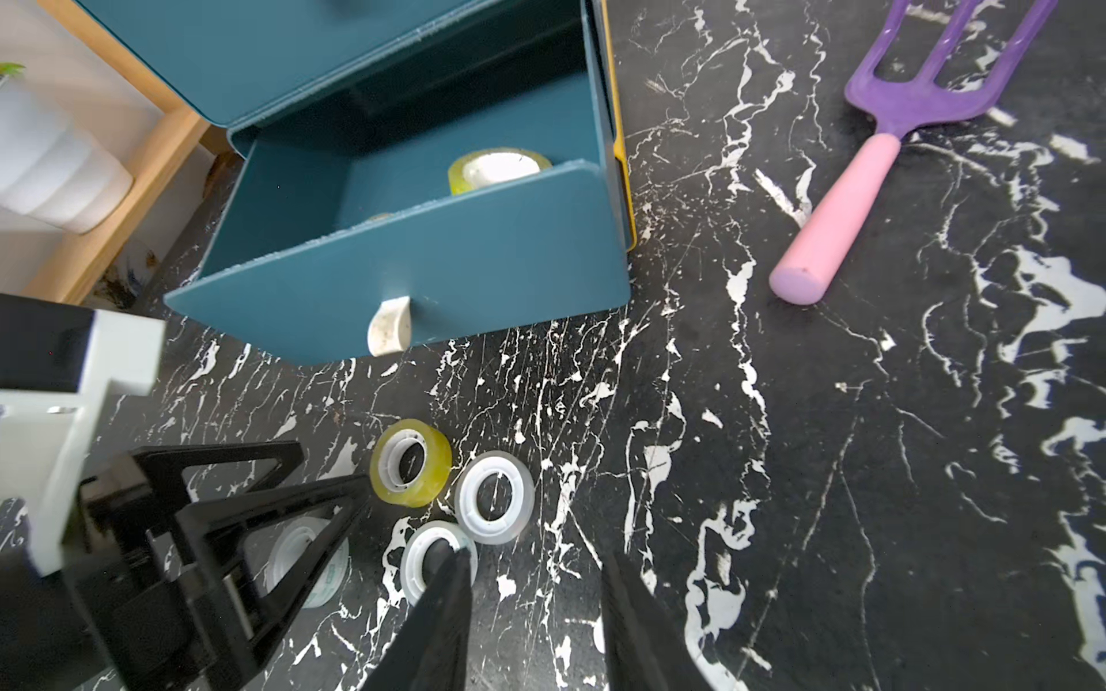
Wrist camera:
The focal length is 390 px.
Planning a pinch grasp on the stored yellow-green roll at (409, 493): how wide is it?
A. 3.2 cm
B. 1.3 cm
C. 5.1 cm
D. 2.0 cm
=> C
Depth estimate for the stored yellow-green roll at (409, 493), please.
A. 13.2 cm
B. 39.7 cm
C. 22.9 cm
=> C
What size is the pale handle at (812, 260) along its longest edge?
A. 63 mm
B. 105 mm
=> B
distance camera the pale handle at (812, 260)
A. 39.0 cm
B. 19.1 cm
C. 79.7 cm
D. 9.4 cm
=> B
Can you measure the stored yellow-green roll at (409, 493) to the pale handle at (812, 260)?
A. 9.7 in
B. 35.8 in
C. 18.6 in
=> A
